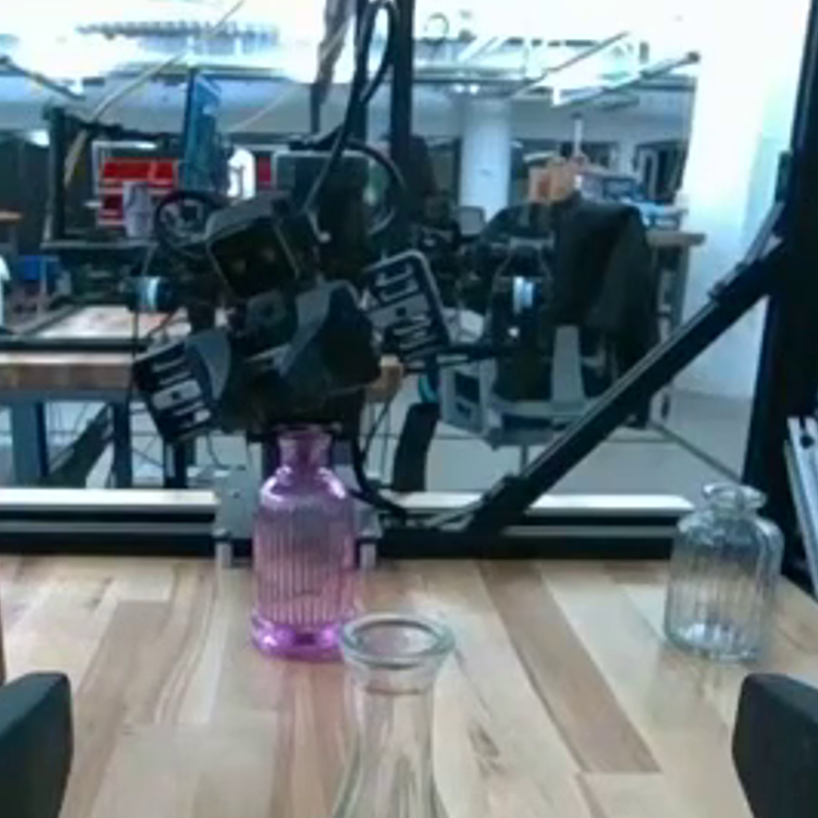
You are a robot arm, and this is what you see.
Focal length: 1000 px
From this photo, how wide is the pink vase? About 60 mm.
How long is the pink vase, as best you can tell? About 134 mm.
What distance separates the pink vase from the camera? About 576 mm.
